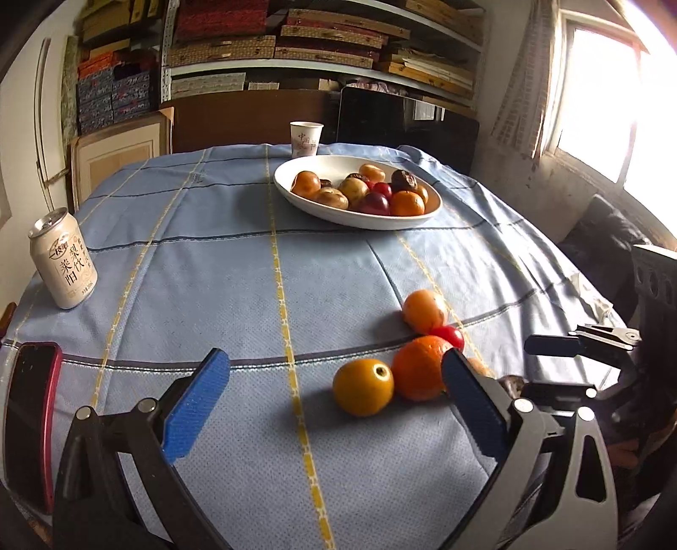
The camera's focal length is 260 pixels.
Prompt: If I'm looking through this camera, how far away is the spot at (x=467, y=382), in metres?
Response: I'd say 0.08m.

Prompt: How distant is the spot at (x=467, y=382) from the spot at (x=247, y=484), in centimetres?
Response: Around 13cm, point to point.

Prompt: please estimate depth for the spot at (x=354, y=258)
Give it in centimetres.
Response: That's 28cm.

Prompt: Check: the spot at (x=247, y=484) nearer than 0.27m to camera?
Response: yes

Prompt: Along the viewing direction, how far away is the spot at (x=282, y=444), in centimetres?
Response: 13cm or so.

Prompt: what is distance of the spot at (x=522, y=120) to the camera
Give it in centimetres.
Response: About 101cm from the camera.

